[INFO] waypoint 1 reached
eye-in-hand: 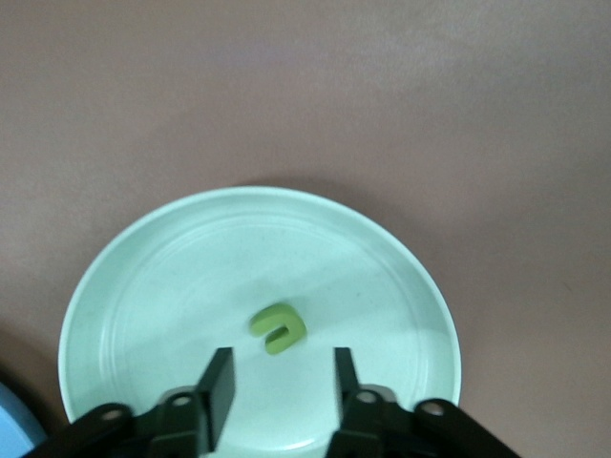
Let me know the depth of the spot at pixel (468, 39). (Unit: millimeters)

approx. 176 millimetres

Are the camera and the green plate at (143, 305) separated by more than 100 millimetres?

yes

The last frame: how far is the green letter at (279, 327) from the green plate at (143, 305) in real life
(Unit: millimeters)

approx. 72 millimetres

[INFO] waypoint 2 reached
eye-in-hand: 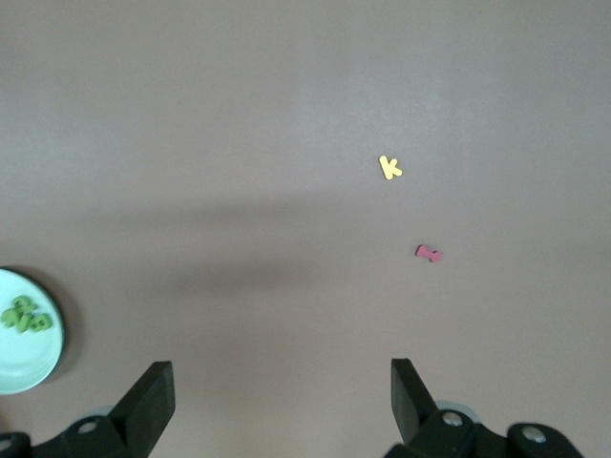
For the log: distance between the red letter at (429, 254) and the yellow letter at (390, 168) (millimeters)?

approx. 135 millimetres

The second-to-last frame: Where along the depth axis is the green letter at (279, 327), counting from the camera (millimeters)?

approx. 194 millimetres

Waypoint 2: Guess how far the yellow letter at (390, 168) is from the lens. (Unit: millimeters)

approx. 510 millimetres

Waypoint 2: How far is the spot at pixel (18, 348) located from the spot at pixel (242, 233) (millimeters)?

approx. 400 millimetres

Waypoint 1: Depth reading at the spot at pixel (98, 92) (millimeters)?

approx. 182 millimetres

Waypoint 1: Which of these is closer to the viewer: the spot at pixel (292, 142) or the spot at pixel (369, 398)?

the spot at pixel (369, 398)

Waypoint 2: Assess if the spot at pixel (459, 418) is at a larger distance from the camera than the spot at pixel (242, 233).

no

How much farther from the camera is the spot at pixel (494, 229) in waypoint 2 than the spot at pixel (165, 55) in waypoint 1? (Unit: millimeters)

346 millimetres

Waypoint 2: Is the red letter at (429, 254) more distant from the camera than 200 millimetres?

yes

